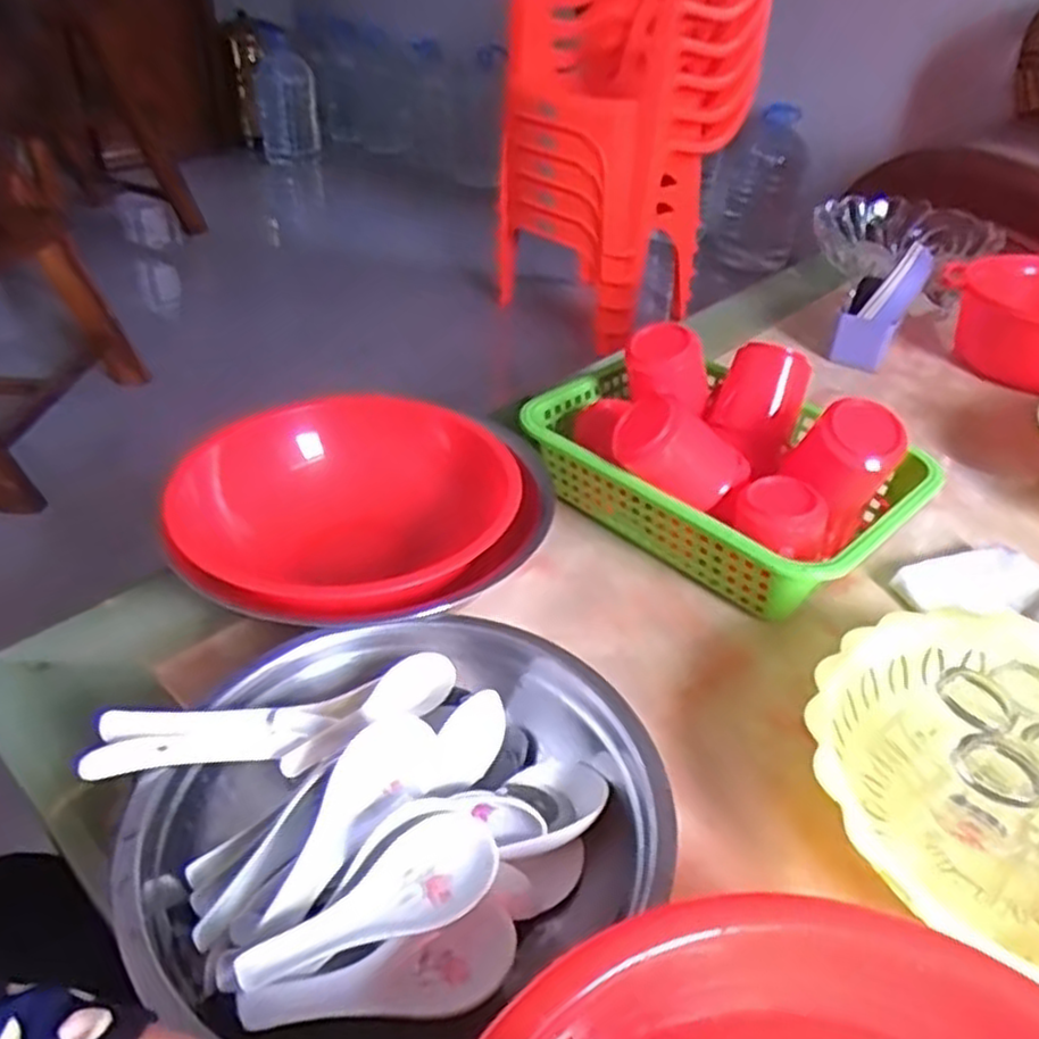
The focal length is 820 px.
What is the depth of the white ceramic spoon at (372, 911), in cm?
37.3
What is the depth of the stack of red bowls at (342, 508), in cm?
65.2
